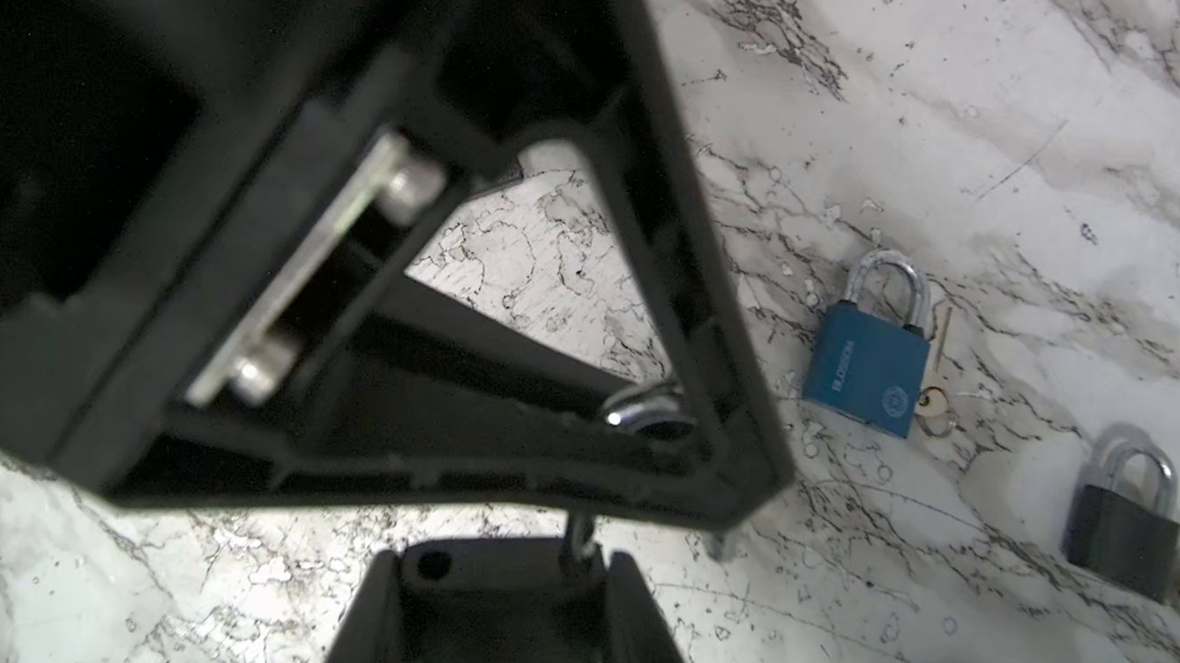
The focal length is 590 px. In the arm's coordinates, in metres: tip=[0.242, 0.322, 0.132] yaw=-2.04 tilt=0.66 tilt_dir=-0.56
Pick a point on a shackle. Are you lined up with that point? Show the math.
Shackle: pixel (639, 413)
Going straight down, the gripper lands at: (508, 587)
Offset right in the picture ≈ 0.017 m
Offset up in the picture ≈ 0.026 m
Picture right, in the arm's axes = (cos(yaw), sin(yaw)) = (cos(-2.04), sin(-2.04)) = (-0.452, -0.892)
Picture up, in the arm's axes = (-sin(yaw), cos(yaw)) = (0.892, -0.452)
Move = offset right × picture right + offset up × picture up = 0.017 × (-0.452, -0.892) + 0.026 × (0.892, -0.452) = (0.016, -0.027) m
Goal = tip + move = (0.242, 0.322) + (0.016, -0.027) = (0.258, 0.295) m
Length of the move = √(0.016² + (-0.027)²) = 0.031 m
Lined up (within 0.02 m)? 0.031 ≥ 0.02, so no
